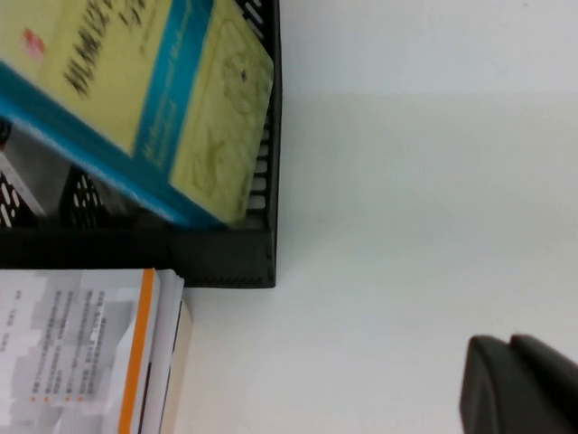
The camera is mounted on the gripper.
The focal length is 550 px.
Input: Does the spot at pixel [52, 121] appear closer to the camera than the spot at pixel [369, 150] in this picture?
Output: yes
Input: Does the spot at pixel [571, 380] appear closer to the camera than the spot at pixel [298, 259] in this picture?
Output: yes
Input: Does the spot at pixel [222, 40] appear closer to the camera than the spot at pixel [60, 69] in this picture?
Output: no
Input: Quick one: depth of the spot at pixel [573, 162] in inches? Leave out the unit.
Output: 22.2
